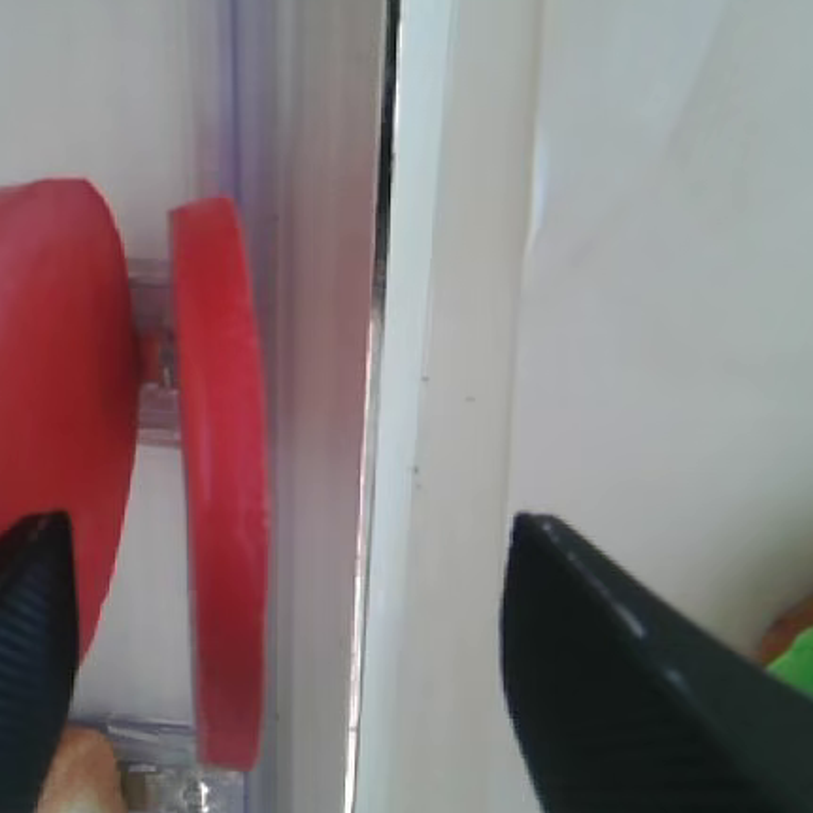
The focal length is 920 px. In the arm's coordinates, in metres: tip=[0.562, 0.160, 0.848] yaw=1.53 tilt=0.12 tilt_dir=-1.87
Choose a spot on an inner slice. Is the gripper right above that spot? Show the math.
Inner slice: at (219, 478)
Spot straight below the gripper: (289, 552)
Offset right in the picture ≈ -0.006 m
Offset up in the picture ≈ 0.019 m
Picture right, in the arm's axes = (cos(yaw), sin(yaw)) = (cos(1.53), sin(1.53)) = (0.041, 0.999)
Picture up, in the arm's axes = (-sin(yaw), cos(yaw)) = (-0.999, 0.041)
Move = offset right × picture right + offset up × picture up = -0.006 × (0.041, 0.999) + 0.019 × (-0.999, 0.041) = (-0.019, -0.005) m
Target = tip + move = (0.562, 0.160) + (-0.019, -0.005) = (0.543, 0.155) m
Length of the move = √((-0.019)² + (-0.005)²) = 0.01965 m
Lined up (within 0.02 m)? 0.01965 < 0.02, so yes
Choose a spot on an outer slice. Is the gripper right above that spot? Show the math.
Outer slice: at (0, 421)
Spot straight below the gripper: (289, 552)
Offset right in the picture ≈ -0.035 m
Offset up in the picture ≈ 0.020 m
Picture right, in the arm's axes = (cos(yaw), sin(yaw)) = (cos(1.53), sin(1.53)) = (0.041, 0.999)
Picture up, in the arm's axes = (-sin(yaw), cos(yaw)) = (-0.999, 0.041)
Move = offset right × picture right + offset up × picture up = -0.035 × (0.041, 0.999) + 0.020 × (-0.999, 0.041) = (-0.021, -0.034) m
Target = tip + move = (0.562, 0.160) + (-0.021, -0.034) = (0.541, 0.126) m
Length of the move = √((-0.021)² + (-0.034)²) = 0.040 m
Lined up (within 0.02 m)? 0.040 ≥ 0.02, so no
